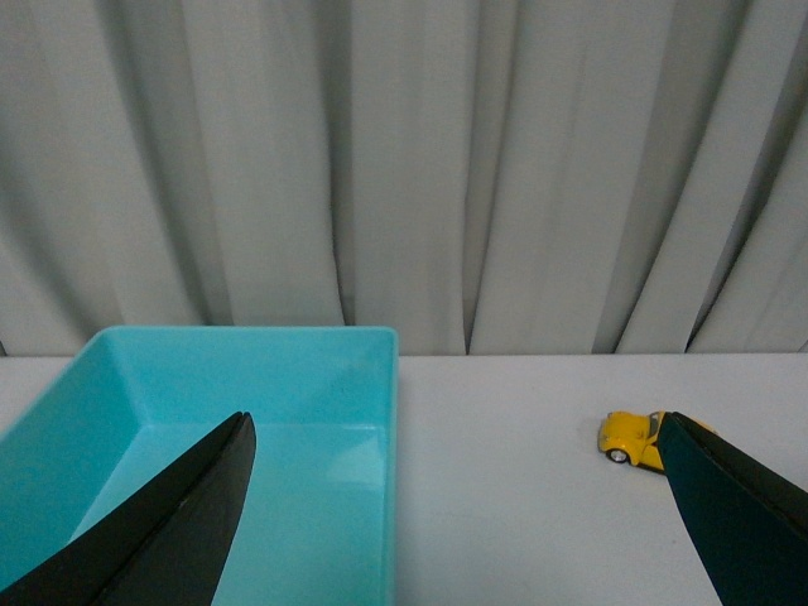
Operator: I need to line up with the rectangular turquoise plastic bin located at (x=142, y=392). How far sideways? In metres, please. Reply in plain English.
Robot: The side-to-side move that centers the gripper on the rectangular turquoise plastic bin located at (x=142, y=392) is 0.234 metres left.
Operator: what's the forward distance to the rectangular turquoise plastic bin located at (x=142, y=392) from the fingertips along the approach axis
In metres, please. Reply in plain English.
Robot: Along the tool axis, the rectangular turquoise plastic bin located at (x=142, y=392) sits beyond the tool tip by 0.262 metres.
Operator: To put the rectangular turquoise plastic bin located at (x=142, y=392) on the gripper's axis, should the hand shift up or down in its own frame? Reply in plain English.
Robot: In the end effector's frame, pointing straight at the rectangular turquoise plastic bin located at (x=142, y=392) requires the gripper to move down.
